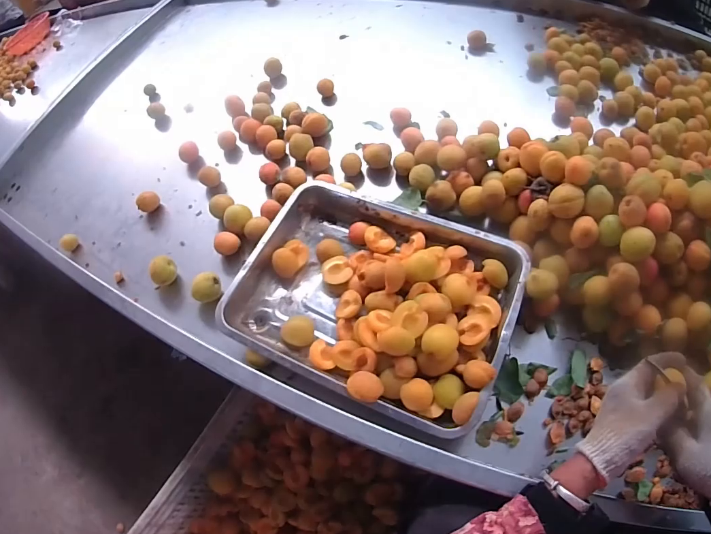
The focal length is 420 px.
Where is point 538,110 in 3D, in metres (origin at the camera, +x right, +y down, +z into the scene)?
(0.356, -0.280, 0.698)

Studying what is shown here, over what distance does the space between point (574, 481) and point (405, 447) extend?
0.185m

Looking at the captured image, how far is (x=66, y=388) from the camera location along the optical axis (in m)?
0.976

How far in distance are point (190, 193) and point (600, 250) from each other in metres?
0.679

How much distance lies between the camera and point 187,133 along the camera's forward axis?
0.828m

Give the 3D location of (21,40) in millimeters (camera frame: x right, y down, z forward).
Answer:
(-1712, -1147, 1408)

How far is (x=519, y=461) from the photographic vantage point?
43.8cm

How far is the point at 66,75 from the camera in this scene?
1123 millimetres

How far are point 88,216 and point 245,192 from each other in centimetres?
35.1

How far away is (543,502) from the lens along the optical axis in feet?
1.023

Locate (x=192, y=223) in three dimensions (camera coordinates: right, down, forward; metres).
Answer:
(-0.279, -0.072, 0.680)

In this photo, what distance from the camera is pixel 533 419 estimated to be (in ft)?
1.485

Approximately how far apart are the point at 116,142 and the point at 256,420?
2.370 ft

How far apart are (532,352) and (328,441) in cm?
33.8

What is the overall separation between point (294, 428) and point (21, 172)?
1.007 metres

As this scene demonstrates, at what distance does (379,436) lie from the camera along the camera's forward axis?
42.6 centimetres

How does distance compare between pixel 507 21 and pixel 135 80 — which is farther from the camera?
pixel 135 80

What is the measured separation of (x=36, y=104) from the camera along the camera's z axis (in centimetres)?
110.6

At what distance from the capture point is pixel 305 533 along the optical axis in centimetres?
58.9
